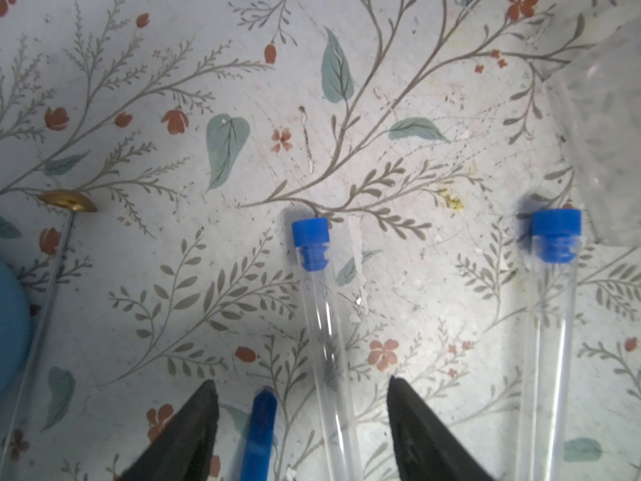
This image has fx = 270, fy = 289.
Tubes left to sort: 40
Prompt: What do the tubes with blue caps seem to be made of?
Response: The tubes seem to be made of clear glass or plastic.

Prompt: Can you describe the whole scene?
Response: Two clear tubes with blue caps lie on a pale floral surface, and the dark fingertips of a gripper reach in on either side of one of them. A blue stick-like object lies beside the left fingertip, and a thin rod with a gold-coloured end is on the left. Part of a rounded blue object shows at the left edge, and a clear, see-through object is at the upper right.

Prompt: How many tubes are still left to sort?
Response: There are 40 tubes left to sort.

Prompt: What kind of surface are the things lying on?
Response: They are lying on a pale surface printed with leaves, branches and small reddish flowers.

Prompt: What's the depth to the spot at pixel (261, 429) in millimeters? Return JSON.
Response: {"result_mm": 115}

